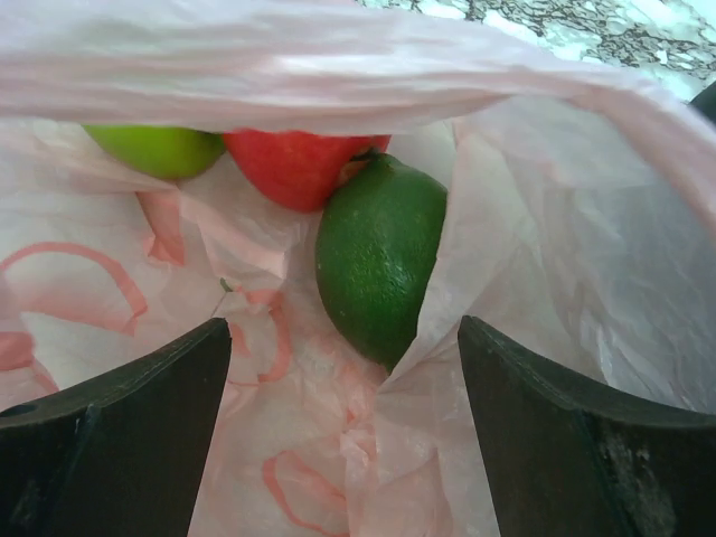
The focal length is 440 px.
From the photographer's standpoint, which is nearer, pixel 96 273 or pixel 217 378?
pixel 217 378

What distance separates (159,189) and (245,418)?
0.11 m

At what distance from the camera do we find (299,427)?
7.16 inches

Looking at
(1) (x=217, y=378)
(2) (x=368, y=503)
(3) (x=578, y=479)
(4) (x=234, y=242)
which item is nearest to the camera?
(3) (x=578, y=479)

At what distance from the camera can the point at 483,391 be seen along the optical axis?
0.12 meters

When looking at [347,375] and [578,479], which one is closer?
[578,479]

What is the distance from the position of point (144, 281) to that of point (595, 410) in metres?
0.18

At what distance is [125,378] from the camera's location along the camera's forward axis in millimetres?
92

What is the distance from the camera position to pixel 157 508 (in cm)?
9.4

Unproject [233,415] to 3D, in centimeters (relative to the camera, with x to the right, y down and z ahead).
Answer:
(-5.3, 6.1, 18.3)

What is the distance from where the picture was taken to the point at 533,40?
0.808ft

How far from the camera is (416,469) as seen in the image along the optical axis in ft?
0.55

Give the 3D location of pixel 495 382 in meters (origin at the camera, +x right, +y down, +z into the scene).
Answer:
(0.033, 0.027, 0.108)

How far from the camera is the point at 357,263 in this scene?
0.16m

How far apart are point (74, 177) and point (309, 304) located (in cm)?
12.1

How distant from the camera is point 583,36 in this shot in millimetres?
246

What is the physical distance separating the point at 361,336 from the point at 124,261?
10.9 centimetres

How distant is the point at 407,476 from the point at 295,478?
0.04m

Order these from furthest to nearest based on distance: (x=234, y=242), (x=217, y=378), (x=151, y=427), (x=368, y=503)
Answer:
(x=234, y=242) → (x=368, y=503) → (x=217, y=378) → (x=151, y=427)

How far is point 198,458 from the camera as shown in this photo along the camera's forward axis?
0.12 meters

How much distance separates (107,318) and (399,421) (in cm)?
12.8

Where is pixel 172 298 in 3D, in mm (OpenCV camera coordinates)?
(-81, 12, 188)

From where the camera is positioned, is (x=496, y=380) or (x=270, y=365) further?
(x=270, y=365)
